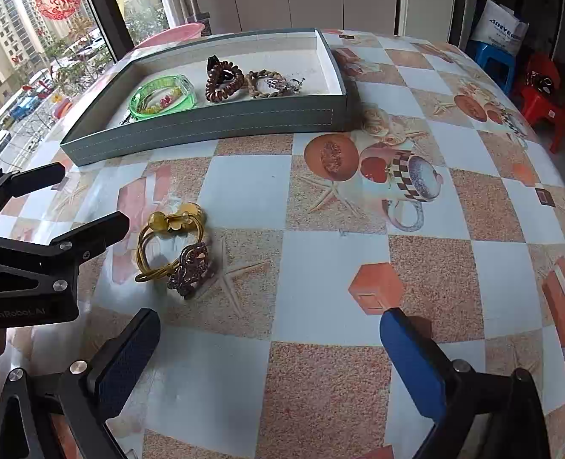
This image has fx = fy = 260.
the spot at column 291, row 400 depth (from camera) - 10.9 cm
camera-to-spot at column 491, row 196 distance - 16.0 cm
depth of the spot at column 95, row 364 - 6.0 cm
the spot at column 485, row 263/the spot at column 60, row 155 farther from lens - the spot at column 60, row 155
true distance the spot at column 95, row 364 to the spot at column 485, row 263 - 21.0 cm
depth reading for the spot at column 89, row 168 - 21.8 cm
the spot at column 210, row 457 observed depth - 9.2 cm
measured distance the spot at column 291, row 400 to the spot at column 491, row 196 - 20.4 cm
